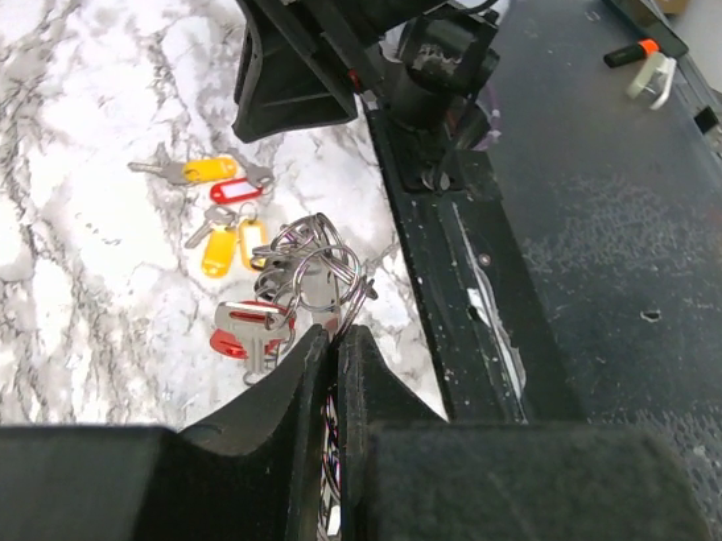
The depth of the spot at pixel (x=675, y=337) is 21.2 inches.
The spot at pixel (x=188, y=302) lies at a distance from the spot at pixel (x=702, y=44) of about 103.9 inches.
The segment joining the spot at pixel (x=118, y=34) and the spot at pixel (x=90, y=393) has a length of 14.1 inches.
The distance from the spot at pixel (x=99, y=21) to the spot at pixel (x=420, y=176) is 14.0 inches.
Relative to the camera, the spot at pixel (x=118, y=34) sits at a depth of 20.1 inches.
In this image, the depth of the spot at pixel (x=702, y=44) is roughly 87.6 inches.
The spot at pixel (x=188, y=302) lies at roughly 16.0 inches from the camera.
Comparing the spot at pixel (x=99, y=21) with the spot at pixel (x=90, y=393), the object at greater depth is the spot at pixel (x=99, y=21).
